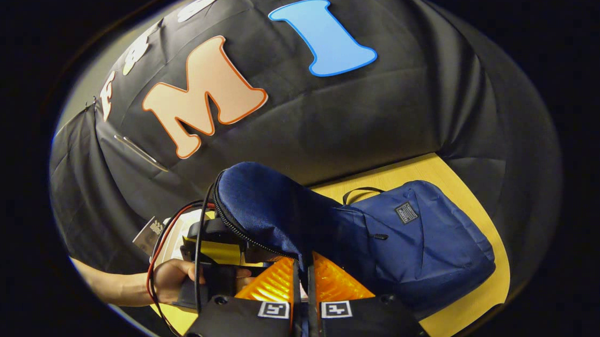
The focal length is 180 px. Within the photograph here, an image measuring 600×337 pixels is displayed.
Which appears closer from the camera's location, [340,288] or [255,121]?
[340,288]

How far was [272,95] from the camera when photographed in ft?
1.249

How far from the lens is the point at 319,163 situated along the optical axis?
48.6cm

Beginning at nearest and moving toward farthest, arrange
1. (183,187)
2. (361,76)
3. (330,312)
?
(330,312)
(361,76)
(183,187)

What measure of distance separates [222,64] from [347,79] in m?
0.326

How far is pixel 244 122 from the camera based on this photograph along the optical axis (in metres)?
0.432

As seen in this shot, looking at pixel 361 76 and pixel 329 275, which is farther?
pixel 361 76

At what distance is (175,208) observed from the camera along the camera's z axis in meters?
0.671

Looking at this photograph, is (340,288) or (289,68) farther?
(289,68)

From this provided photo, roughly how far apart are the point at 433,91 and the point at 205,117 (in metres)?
0.632

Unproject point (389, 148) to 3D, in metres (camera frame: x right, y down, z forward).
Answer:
(0.246, -0.068, 0.429)

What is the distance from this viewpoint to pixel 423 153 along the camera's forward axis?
42.6cm

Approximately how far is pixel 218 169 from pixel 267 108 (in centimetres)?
29.8

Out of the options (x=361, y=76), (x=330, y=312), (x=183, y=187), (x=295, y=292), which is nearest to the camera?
(x=330, y=312)

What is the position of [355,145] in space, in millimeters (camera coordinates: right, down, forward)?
(147, -70, 437)

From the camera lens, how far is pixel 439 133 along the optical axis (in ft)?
1.225

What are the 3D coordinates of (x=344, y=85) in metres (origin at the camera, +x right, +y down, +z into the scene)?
(0.097, -0.218, 0.343)

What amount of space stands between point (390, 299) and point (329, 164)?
0.442 meters

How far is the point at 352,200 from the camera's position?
0.437m

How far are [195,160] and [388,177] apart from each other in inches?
24.80

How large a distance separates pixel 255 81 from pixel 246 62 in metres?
0.071

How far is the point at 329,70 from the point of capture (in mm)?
327

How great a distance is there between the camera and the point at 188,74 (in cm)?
35.6
